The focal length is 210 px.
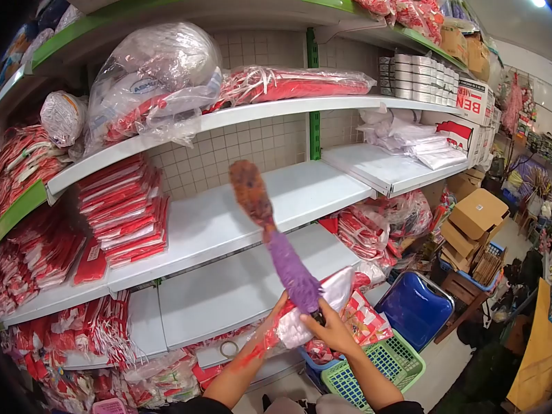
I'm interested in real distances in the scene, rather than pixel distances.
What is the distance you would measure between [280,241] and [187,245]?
272 mm

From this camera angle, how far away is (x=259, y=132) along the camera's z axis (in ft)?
2.614

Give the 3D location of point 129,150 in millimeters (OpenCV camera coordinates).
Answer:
(-275, -105, 316)

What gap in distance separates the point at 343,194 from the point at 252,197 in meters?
0.346

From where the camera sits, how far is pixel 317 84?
1.562 feet

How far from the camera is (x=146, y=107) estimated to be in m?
0.264

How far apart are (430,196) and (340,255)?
0.963 metres

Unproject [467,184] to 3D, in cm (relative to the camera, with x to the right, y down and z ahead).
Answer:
(151.7, -18.5, 116.3)

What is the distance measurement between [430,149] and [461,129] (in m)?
0.454

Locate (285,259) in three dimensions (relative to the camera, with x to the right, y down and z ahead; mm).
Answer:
(17, 101, 399)

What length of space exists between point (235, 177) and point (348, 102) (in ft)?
1.139

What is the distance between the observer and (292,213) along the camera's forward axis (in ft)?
1.959

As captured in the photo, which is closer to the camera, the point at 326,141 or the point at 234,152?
the point at 234,152

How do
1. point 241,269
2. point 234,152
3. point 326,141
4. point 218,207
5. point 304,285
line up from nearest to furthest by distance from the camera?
point 304,285
point 218,207
point 234,152
point 241,269
point 326,141

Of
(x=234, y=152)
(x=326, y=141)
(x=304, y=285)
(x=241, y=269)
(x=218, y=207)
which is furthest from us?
(x=326, y=141)

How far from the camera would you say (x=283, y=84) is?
42.4cm

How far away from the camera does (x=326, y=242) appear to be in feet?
3.156

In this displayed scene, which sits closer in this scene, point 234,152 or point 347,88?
point 347,88

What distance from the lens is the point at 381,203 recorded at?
105.3 centimetres

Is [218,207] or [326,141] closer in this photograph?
[218,207]

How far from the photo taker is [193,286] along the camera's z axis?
0.827 m

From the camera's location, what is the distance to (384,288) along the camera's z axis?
1.365 m

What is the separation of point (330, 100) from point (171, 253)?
55.5 centimetres
